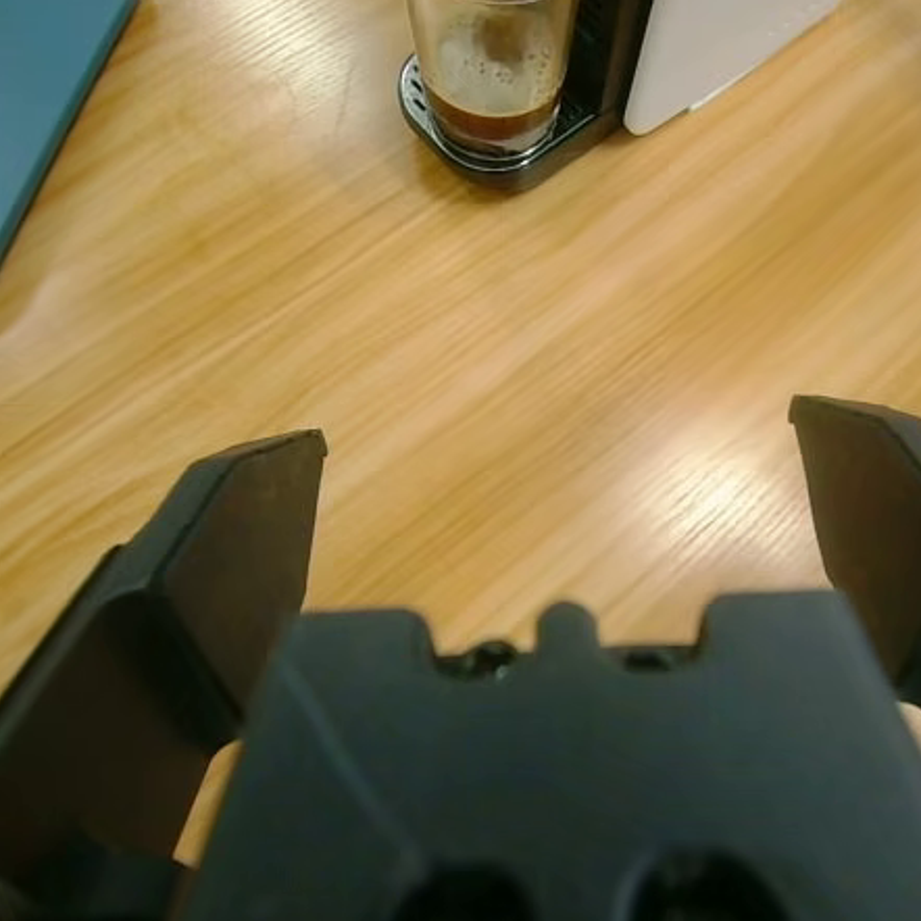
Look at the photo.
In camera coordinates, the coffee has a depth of 25.7 centimetres.
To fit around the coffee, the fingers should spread 5.8 centimetres.
